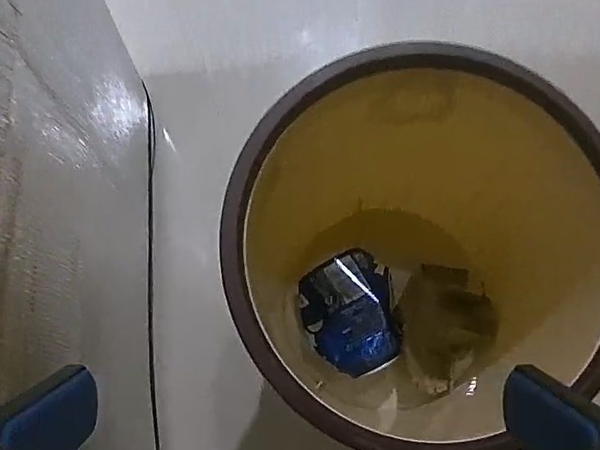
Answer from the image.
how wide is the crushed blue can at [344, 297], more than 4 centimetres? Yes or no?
yes

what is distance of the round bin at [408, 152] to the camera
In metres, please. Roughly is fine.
~0.49 metres

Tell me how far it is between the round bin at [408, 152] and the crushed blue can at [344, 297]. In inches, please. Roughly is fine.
~6 inches

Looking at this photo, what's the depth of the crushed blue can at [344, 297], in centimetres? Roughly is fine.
~54 centimetres

